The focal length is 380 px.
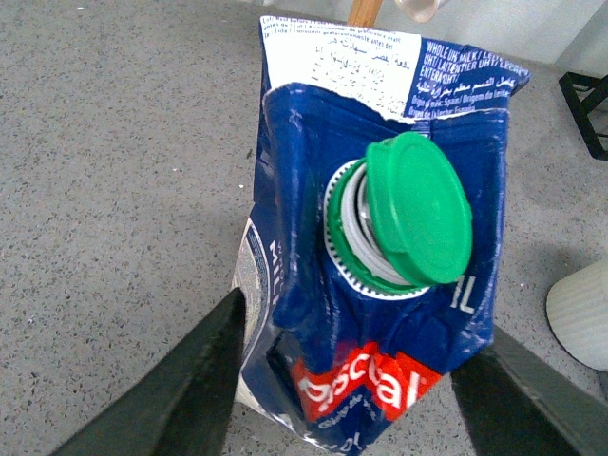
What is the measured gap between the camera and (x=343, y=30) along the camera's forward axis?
8.6 cm

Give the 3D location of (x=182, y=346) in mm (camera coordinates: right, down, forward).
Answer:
(-24, 23, 77)

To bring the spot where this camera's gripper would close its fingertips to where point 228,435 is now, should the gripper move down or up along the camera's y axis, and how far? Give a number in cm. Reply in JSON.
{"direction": "down", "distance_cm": 9.7}

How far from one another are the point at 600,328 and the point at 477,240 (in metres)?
0.251

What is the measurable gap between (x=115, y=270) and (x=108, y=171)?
0.083 m

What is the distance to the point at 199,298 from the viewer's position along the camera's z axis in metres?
0.251

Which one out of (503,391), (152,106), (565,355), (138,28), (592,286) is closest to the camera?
(503,391)

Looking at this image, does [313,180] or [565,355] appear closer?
[313,180]

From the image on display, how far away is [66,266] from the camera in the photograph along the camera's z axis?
244 mm

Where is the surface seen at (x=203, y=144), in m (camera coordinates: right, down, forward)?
(-0.083, -0.074, 0.316)

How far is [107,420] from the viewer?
0.193ft

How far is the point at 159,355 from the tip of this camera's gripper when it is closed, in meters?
0.170

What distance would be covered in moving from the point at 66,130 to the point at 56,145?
17 millimetres

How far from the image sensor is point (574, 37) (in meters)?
0.476

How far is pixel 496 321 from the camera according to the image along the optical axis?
29.1cm

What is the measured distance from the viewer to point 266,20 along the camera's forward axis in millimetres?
87

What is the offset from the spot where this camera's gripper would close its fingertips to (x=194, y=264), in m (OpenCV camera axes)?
(-0.086, 0.003, 0.161)

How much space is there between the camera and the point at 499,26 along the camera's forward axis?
1.508ft

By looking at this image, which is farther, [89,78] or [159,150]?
[89,78]

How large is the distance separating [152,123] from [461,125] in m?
0.289

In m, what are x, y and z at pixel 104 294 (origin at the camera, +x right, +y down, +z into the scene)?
(-0.127, 0.039, 0.240)

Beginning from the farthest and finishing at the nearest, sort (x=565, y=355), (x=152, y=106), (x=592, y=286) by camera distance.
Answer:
(x=152, y=106), (x=565, y=355), (x=592, y=286)

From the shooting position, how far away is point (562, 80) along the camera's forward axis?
47.7 cm

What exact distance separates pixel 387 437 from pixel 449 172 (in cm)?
21.1

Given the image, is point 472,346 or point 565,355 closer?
point 472,346

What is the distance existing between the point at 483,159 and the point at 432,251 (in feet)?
0.097

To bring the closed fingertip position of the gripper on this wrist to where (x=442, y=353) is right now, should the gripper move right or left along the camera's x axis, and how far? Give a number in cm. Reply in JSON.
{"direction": "right", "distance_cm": 1.8}
